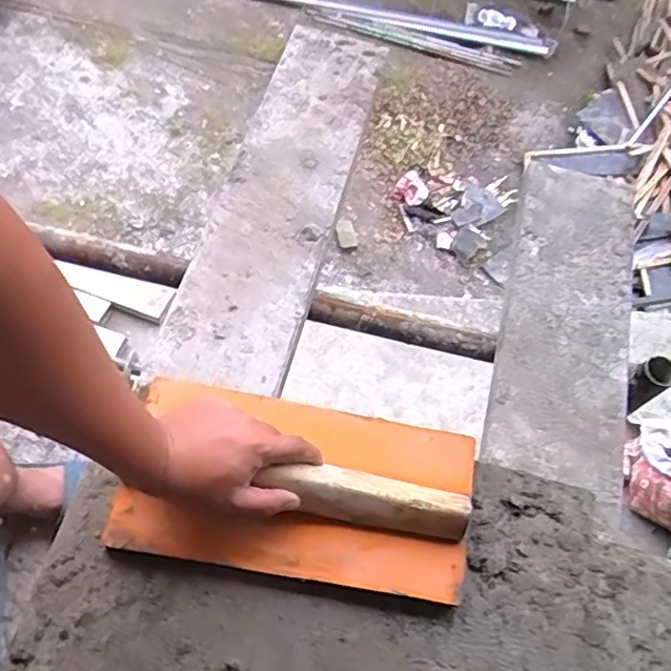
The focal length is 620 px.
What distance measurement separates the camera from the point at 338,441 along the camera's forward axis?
63.1 centimetres

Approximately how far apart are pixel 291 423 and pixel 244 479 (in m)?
0.125

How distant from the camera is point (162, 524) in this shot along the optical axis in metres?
0.569

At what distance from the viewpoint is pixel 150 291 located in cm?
241.3

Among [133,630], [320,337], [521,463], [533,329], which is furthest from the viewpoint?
[320,337]

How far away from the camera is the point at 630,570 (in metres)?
0.607

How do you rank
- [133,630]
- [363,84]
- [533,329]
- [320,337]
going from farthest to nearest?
1. [320,337]
2. [363,84]
3. [533,329]
4. [133,630]

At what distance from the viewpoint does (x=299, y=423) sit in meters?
0.630

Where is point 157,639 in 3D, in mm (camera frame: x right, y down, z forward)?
(-157, 268, 547)

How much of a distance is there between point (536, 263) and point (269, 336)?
0.356 metres

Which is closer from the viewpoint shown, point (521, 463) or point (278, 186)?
point (521, 463)

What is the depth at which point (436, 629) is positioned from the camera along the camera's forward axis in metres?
0.566

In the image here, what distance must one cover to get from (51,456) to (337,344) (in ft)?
5.072

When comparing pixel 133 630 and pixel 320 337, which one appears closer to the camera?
pixel 133 630

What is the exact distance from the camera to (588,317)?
2.492 feet

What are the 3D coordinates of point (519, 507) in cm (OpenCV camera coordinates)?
(18.3, 17.2, 62.3)

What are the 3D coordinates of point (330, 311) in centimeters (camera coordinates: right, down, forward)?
(-0.6, -3.0, 80.1)

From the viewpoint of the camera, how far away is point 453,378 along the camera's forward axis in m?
2.570

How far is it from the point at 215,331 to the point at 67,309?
367mm

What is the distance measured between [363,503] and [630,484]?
2.080 m

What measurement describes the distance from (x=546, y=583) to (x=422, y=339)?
0.325 metres

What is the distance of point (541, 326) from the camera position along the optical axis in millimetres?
757

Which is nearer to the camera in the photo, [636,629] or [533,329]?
[636,629]
